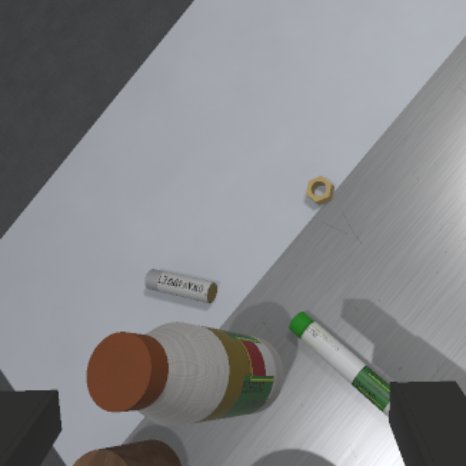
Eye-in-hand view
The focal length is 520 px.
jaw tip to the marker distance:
7.8 in
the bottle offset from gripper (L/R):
left by 1.0 in
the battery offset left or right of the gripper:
left by 1.9 in
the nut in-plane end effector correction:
right by 1.6 in, up by 0.2 in
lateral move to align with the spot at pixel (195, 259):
left by 1.6 in
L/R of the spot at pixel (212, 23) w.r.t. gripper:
left
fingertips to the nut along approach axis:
9.5 in
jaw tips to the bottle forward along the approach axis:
4.0 in
